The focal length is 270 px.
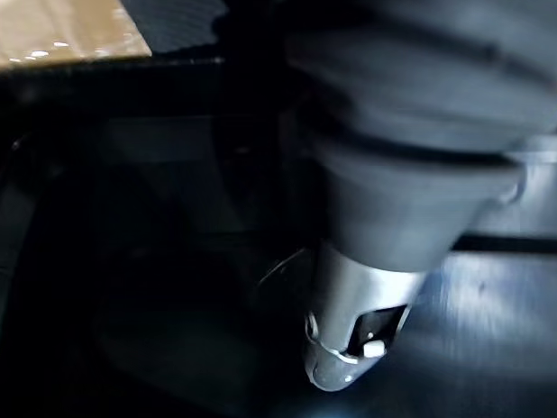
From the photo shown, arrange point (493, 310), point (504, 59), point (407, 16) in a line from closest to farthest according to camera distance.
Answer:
point (504, 59) → point (407, 16) → point (493, 310)

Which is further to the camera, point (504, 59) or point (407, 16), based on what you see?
point (407, 16)

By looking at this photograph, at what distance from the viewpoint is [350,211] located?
0.217 ft

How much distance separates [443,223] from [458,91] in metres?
0.03

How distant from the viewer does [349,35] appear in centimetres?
7.4

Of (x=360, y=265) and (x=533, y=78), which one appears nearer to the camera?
(x=533, y=78)

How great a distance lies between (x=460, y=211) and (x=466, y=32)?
35mm

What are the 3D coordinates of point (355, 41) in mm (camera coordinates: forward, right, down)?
(73, 21, -45)

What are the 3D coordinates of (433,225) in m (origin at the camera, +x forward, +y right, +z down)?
(0.065, 0.038, 0.004)

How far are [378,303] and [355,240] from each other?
24mm

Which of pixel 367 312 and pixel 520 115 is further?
pixel 367 312

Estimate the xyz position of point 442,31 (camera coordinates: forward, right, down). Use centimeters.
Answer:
(4.6, 2.8, -3.0)

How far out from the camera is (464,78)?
4.6 cm

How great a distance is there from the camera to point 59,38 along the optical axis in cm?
12.9

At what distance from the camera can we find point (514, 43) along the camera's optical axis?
0.04 metres

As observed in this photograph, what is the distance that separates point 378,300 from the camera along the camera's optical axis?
79 mm

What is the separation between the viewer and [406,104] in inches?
1.98

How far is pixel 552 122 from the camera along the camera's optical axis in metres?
0.05

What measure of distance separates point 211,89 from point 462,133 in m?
0.12

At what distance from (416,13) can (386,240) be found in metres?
0.06

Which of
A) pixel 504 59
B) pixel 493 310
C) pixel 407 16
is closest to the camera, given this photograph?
pixel 504 59

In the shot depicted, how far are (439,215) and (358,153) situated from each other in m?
0.03

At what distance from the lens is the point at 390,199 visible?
59mm
